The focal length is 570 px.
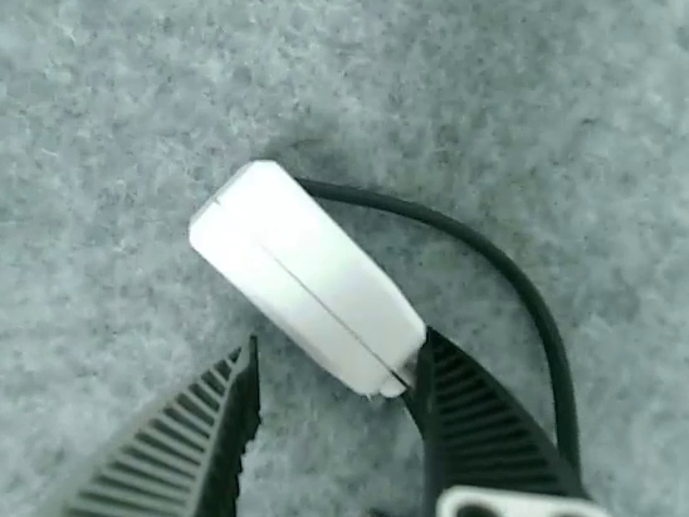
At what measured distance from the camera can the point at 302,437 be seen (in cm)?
14.4

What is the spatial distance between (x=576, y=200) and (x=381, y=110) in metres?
0.05

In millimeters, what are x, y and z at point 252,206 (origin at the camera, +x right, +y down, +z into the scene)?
(-18, -10, 110)

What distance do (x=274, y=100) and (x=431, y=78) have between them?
0.04 meters

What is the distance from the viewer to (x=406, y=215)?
0.14 m

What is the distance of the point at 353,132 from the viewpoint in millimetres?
136

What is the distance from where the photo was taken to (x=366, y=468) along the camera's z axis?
14.9 centimetres

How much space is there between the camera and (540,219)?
14.7cm

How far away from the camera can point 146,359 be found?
14.1cm

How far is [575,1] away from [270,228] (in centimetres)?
9.0

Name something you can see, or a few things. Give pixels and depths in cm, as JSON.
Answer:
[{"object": "outlet socket", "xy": [296, 274], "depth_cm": 11.2}]

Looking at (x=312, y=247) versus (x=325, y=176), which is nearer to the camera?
(x=312, y=247)

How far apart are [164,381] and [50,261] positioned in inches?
1.58

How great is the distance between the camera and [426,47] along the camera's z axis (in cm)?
13.3

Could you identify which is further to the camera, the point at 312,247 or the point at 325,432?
the point at 325,432

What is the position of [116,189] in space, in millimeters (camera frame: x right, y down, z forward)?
(-53, -16, 131)

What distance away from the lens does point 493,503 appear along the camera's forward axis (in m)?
0.07
